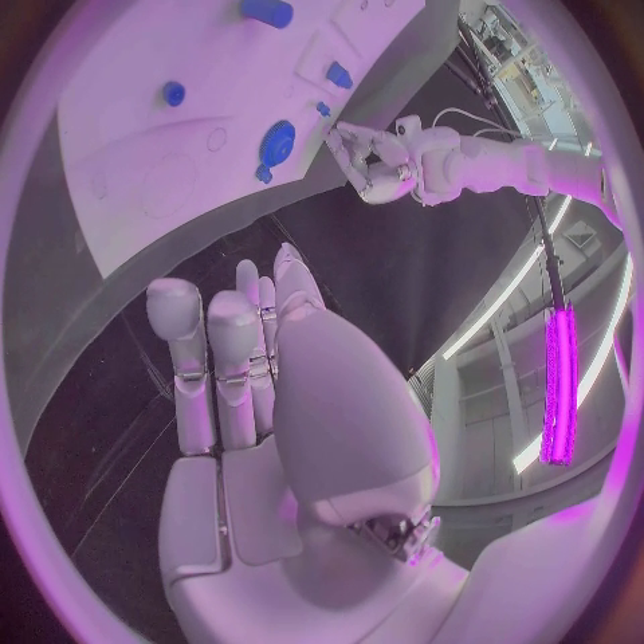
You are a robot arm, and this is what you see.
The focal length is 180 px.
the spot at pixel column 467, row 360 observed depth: 2258 mm
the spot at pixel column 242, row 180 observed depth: 213 mm
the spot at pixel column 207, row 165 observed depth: 147 mm
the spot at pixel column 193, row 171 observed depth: 137 mm
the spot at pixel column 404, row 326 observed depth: 995 mm
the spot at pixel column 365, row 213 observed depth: 768 mm
